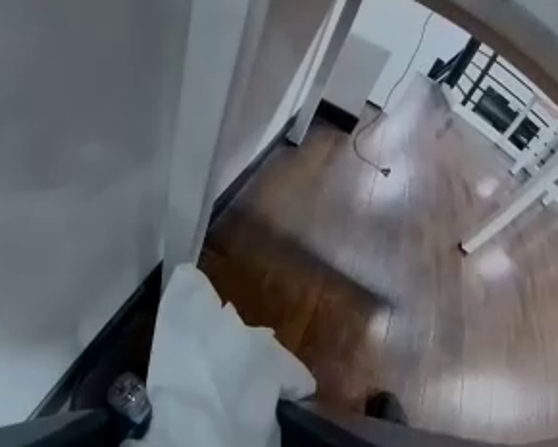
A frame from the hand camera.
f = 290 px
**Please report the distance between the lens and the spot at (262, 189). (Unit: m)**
1.04

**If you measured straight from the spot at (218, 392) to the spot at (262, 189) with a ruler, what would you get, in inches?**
38

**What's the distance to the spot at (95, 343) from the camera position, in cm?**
40

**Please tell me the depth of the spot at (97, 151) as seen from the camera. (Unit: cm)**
23

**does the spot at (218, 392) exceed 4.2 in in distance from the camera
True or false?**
false

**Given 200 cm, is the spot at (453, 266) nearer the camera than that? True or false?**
true

